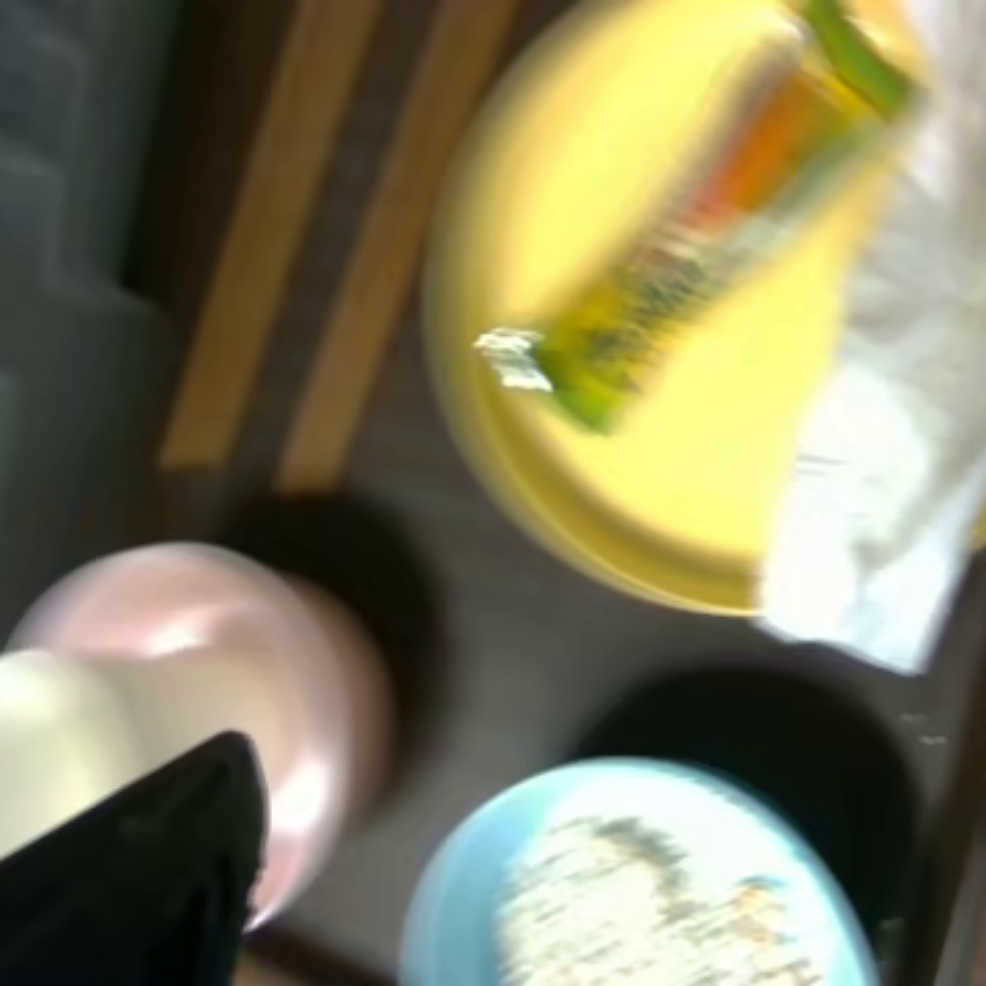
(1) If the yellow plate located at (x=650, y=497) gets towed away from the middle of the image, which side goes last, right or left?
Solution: Left
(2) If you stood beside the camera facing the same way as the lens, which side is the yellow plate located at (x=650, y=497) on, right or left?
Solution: Right
